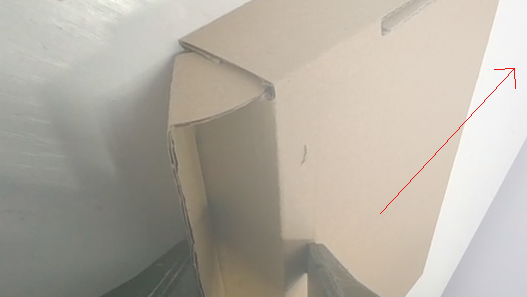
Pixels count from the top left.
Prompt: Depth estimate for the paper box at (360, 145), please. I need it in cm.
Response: 13.6 cm

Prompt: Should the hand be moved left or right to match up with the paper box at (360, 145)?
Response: right

